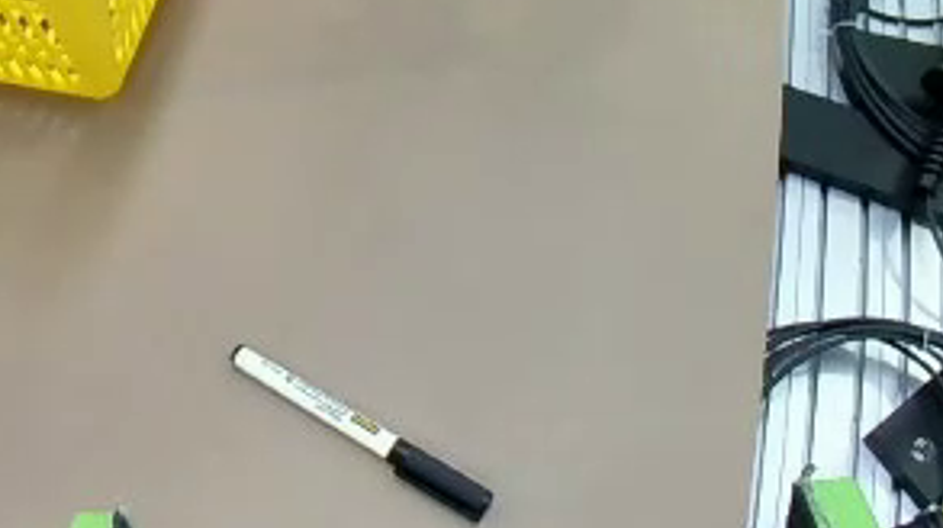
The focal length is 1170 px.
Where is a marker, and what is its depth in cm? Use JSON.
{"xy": [416, 468], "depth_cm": 50.3}
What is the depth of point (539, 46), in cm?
63.3
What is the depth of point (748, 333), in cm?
54.8
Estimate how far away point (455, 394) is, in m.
0.531
